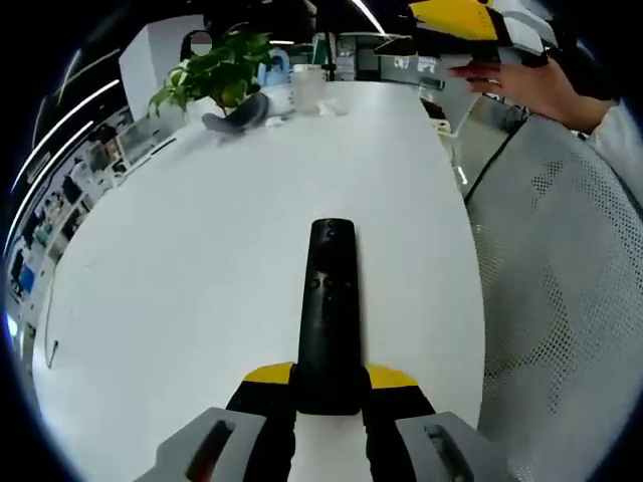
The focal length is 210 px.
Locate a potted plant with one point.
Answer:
(223,78)

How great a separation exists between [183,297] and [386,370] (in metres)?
0.179

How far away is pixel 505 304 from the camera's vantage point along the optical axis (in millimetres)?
138

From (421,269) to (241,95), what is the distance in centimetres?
57.2

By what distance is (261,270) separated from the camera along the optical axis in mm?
173

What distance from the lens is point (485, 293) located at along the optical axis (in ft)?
0.531

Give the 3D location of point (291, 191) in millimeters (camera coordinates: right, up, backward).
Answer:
(-48, 79, -238)

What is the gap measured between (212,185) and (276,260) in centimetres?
20.0

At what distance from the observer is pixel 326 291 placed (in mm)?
122

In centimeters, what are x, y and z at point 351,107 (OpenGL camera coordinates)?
(5.1, 41.7, -47.8)

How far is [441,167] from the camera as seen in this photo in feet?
0.862

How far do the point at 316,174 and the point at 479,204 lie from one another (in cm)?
20.4

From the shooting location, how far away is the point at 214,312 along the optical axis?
0.495ft

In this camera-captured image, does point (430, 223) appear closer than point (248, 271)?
No

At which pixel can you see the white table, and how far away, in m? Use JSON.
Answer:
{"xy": [180, 261], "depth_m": 0.187}

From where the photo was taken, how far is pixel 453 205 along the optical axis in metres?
0.210

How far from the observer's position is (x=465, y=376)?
0.358ft

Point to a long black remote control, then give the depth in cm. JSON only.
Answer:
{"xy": [329, 313], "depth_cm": 11.5}

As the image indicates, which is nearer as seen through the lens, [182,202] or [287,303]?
[287,303]
